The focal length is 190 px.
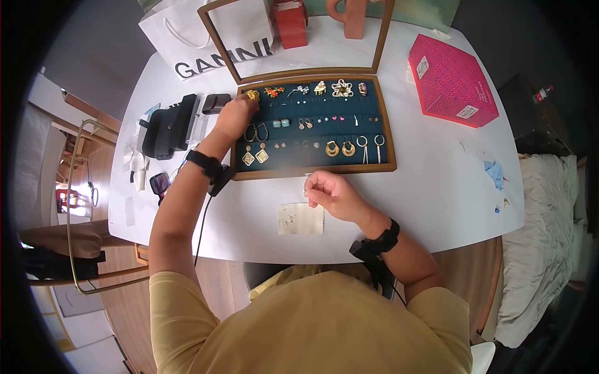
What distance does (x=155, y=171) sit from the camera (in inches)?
16.90

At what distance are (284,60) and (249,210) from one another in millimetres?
414

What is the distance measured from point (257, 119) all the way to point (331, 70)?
21.7cm

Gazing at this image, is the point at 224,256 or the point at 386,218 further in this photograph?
the point at 224,256

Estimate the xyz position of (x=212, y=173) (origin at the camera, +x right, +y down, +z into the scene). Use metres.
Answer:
(-0.171, -0.028, 0.312)

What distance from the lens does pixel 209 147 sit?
0.30 metres

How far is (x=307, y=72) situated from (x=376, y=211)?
35.2 centimetres

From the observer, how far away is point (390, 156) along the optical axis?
0.37m

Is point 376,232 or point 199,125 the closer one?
point 376,232

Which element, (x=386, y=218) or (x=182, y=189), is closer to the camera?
(x=182, y=189)

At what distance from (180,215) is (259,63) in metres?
0.46

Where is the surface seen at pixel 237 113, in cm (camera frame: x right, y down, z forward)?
(-13.5, -14.5, 32.4)

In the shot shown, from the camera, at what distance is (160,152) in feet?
1.39

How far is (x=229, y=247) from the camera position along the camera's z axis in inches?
15.52

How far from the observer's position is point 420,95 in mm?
403

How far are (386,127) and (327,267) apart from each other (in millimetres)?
359

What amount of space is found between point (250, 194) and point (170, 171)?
26.8 centimetres

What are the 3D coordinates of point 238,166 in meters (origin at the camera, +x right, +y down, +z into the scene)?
(-0.153, -0.051, 0.398)

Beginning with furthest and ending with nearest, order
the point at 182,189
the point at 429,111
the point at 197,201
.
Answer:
the point at 429,111 > the point at 197,201 > the point at 182,189

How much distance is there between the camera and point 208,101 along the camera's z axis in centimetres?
40.2

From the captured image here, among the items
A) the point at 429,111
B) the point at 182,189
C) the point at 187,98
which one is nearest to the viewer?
the point at 182,189

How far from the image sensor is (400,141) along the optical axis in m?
0.40

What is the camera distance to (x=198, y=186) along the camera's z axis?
28.7 cm
